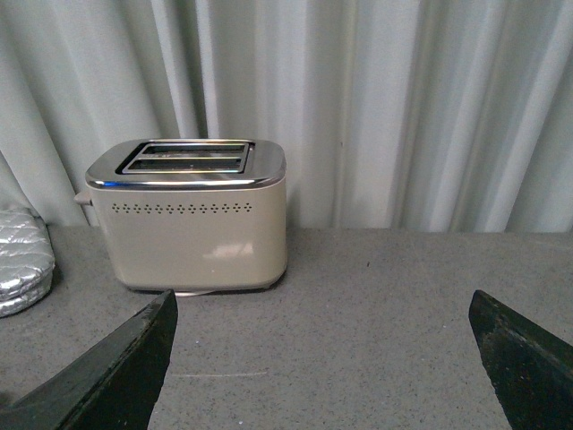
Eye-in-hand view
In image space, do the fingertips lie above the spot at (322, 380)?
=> Yes.
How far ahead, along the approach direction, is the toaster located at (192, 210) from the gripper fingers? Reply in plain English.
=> 0.302 m forward.
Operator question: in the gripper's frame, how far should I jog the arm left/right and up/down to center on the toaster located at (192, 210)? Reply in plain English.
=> To line the gripper up with the toaster located at (192, 210) in its own frame, it should move 0.124 m left and 0.137 m down.
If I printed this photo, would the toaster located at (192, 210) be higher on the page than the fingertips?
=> Yes.
